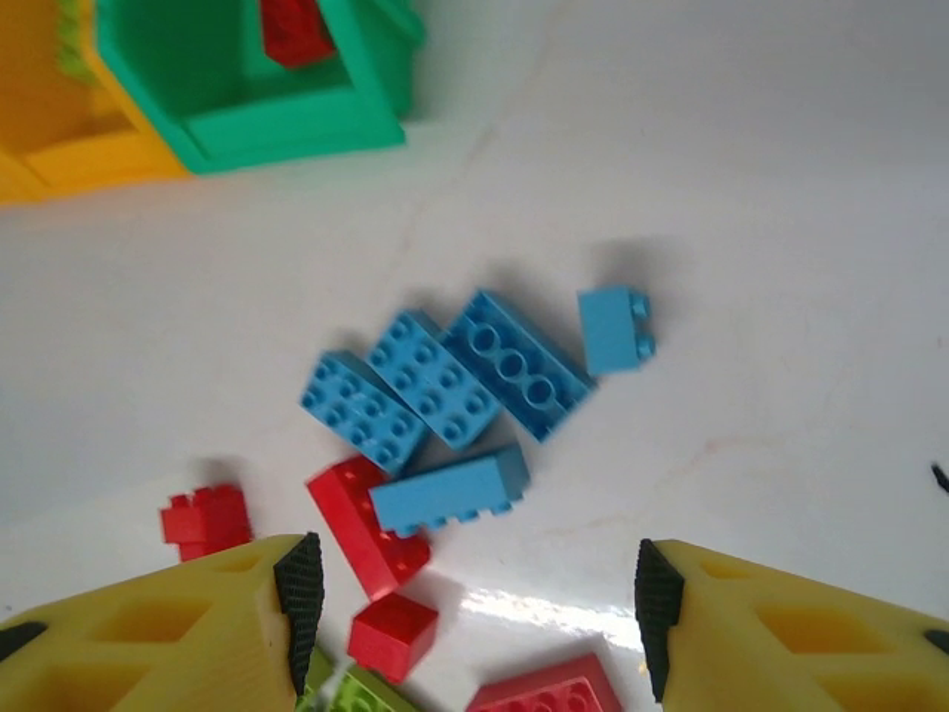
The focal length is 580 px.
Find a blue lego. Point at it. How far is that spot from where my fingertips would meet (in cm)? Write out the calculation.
Where the fingertips would meet: at (480, 564), depth ≈ 9.4 cm
Blue lego: at (519, 364), depth ≈ 24.5 cm
Forward = object depth - fingertip depth = 24.5 - 9.4 = 15.1 cm
Right of the fingertips ≈ 1.9 cm
Down from the fingertips ≈ -3.0 cm
Distance = √(forward² + right² + down²) = √(15.1² + 1.9² + (-3.0)²) = 15.5 cm
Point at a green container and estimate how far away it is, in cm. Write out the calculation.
Pixel: (189, 60)
Opposite edges: (125, 86), (411, 86)
Apparent size = 411 - 125 = 286 px
Actual size ≈ 12.6 cm
Distance = focal length · actual size / apparent size = 580 · 12.6 / 286 = 25.6 cm
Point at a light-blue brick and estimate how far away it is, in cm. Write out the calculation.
Pixel: (466, 488)
Opposite edges: (378, 518), (529, 472)
Apparent size = √((529 - 378)² + (518 - 472)²) = 158 px
Actual size ≈ 7.0 cm
Distance = focal length · actual size / apparent size = 580 · 7.0 / 158 = 25.7 cm
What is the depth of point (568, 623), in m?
0.260
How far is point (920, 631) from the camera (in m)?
0.063
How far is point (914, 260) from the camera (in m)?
0.205
